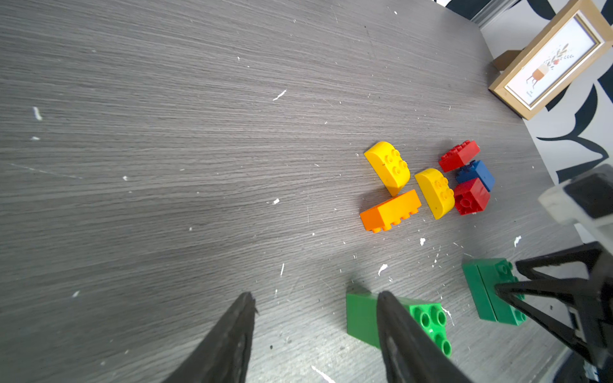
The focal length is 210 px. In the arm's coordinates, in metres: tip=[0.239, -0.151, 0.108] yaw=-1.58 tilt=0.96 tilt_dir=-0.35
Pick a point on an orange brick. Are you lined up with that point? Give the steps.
Orange brick: at (384, 216)
Where the gripper would land, going straight down: (262, 295)
Gap right in the image: about 0.107 m
Gap up in the image: about 0.066 m
Image right, in the arm's axes = (cos(yaw), sin(yaw)) = (cos(-1.58), sin(-1.58)) = (-0.009, -1.000)
Image up, in the arm's axes = (-sin(yaw), cos(yaw)) = (1.000, -0.009)
Move = gap right * image right + gap up * image up = 0.107 * (-0.009, -1.000) + 0.066 * (1.000, -0.009) = (0.065, -0.108) m
Goal = tip + move = (0.239, -0.151) + (0.065, -0.108) = (0.304, -0.259) m
Distance to move = sqrt(0.065^2 + (-0.108)^2) = 0.126 m
Lined up (within 0.02 m)? 0.126 >= 0.02, so no
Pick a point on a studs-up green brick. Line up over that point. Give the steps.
Studs-up green brick: at (426, 313)
Where the gripper would land, going straight down: (262, 295)
Gap right in the image: about 0.091 m
Gap up in the image: about -0.009 m
Image right, in the arm's axes = (cos(yaw), sin(yaw)) = (cos(-1.58), sin(-1.58)) = (-0.009, -1.000)
Image up, in the arm's axes = (-sin(yaw), cos(yaw)) = (1.000, -0.009)
Move = gap right * image right + gap up * image up = 0.091 * (-0.009, -1.000) + (-0.009) * (1.000, -0.009) = (-0.010, -0.091) m
Goal = tip + move = (0.239, -0.151) + (-0.010, -0.091) = (0.229, -0.242) m
Distance to move = sqrt((-0.010)^2 + (-0.091)^2) = 0.092 m
Lined up already (within 0.02 m)? 0.092 >= 0.02, so no
